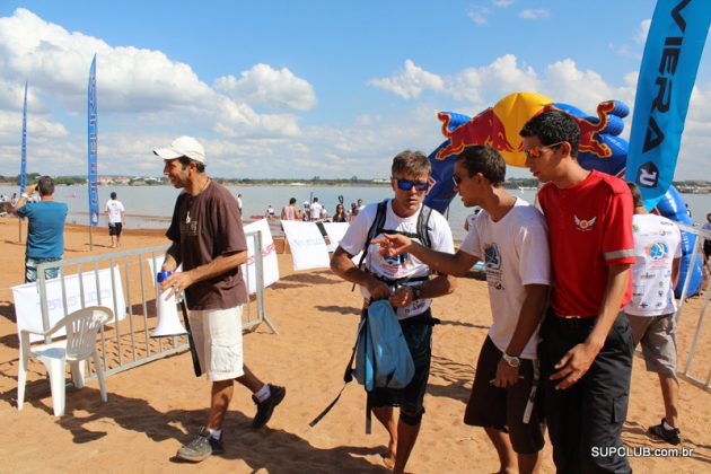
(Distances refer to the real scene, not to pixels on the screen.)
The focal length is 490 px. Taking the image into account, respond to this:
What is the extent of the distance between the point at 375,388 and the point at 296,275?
924 cm

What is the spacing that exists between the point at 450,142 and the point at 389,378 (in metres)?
8.68

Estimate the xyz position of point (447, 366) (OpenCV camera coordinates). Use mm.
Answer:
(1084, 1522, 5793)

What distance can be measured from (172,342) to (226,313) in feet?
10.4

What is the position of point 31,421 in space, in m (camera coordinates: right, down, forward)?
(-2.67, 1.52, 4.05)

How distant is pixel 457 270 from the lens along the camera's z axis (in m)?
2.70

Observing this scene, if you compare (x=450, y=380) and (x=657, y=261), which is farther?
(x=450, y=380)

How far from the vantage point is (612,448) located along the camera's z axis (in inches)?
80.8

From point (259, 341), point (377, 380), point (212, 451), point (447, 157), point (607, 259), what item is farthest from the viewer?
point (447, 157)

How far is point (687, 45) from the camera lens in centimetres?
448

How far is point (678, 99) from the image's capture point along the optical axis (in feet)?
14.9

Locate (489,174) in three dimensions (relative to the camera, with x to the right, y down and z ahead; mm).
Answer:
(652, -305, 2396)

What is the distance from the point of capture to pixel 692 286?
20.3 feet

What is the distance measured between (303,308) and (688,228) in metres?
6.01

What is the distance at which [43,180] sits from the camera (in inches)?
264

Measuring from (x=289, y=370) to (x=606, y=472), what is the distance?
3919 mm

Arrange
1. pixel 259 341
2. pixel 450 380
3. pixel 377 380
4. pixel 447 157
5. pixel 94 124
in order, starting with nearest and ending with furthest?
pixel 377 380 < pixel 450 380 < pixel 259 341 < pixel 447 157 < pixel 94 124

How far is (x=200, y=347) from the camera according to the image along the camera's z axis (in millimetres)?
3664

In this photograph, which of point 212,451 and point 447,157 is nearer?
point 212,451

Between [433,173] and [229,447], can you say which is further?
[433,173]

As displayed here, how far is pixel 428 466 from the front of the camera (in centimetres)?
349

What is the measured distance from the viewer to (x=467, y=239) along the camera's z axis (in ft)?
8.85

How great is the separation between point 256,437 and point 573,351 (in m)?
2.71
